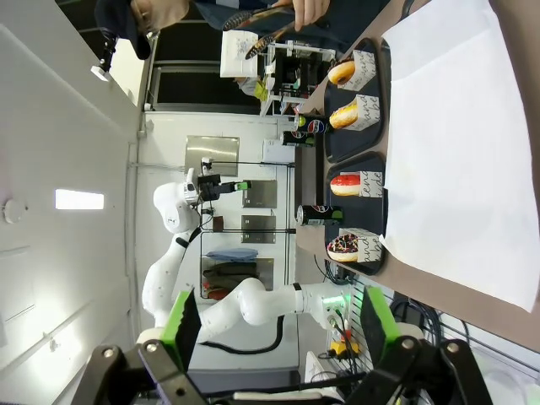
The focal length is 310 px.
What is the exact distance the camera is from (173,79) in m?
4.193

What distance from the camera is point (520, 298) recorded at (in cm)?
24.7

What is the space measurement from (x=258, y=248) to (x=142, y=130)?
2434 millimetres

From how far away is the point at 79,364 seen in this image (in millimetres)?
2448

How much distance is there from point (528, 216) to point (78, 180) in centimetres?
344.0

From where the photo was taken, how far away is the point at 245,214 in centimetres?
410.5

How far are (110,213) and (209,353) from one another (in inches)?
93.90

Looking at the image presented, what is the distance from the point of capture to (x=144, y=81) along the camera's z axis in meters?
3.858

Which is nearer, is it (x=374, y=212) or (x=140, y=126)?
(x=374, y=212)

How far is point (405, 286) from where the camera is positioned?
49.8 centimetres

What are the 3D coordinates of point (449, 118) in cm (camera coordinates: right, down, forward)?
(25.5, -12.8, 37.2)

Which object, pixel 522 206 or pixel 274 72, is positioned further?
pixel 274 72

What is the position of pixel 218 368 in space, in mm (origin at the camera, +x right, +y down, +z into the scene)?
(-755, 2332, 4006)

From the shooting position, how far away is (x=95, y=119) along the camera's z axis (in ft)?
9.976

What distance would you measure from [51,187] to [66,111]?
0.785 metres

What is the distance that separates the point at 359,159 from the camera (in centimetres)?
69.8

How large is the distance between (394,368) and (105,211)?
3862 mm

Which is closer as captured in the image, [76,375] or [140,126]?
[76,375]

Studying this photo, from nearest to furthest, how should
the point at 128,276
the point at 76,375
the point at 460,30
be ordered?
the point at 460,30, the point at 76,375, the point at 128,276

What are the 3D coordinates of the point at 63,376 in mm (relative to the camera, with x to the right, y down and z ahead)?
(-2002, 1627, 2142)

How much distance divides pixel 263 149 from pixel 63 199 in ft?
8.396

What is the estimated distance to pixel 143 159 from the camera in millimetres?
4186

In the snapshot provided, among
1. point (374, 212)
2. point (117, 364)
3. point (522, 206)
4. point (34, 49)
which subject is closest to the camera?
point (117, 364)
